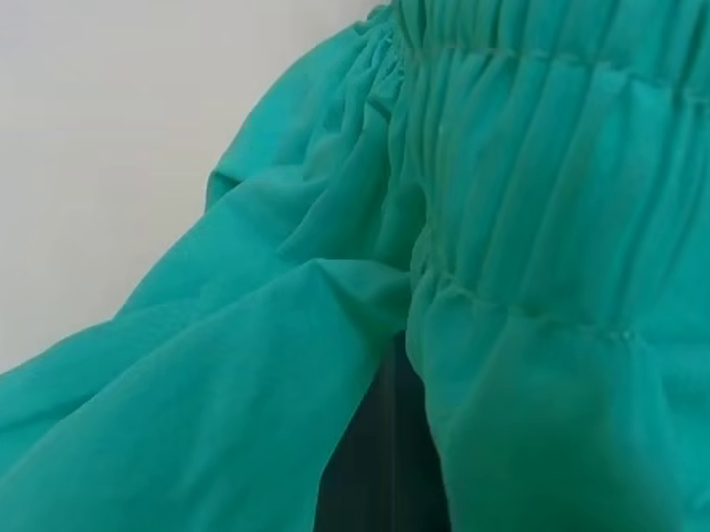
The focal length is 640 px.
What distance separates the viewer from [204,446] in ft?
0.304

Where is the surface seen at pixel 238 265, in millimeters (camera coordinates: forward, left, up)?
(122, 22, 0)

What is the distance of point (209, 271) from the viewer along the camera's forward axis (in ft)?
0.401

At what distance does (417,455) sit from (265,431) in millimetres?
36

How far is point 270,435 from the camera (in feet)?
0.303

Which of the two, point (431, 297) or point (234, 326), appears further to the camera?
point (234, 326)

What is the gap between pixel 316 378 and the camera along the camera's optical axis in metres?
0.094

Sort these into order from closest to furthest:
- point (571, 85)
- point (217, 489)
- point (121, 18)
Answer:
1. point (571, 85)
2. point (217, 489)
3. point (121, 18)

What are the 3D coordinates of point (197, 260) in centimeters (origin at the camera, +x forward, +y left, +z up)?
(12.4, 3.0, 0.1)

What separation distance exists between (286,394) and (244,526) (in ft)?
0.063

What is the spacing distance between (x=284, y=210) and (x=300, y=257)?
0.011m

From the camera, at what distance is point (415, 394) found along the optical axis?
0.219ft

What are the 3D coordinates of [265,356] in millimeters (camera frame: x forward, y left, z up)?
(96, 13, -14)

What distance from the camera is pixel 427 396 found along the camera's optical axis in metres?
0.065

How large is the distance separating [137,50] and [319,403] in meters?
0.193

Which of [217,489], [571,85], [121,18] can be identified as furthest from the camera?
[121,18]

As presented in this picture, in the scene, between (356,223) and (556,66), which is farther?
(356,223)

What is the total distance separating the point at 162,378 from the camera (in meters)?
0.096

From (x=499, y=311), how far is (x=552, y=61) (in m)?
0.024

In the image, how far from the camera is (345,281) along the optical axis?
9.9 cm

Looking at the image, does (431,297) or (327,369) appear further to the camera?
(327,369)

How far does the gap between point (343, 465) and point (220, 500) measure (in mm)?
34

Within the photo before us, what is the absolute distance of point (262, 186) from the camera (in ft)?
0.426
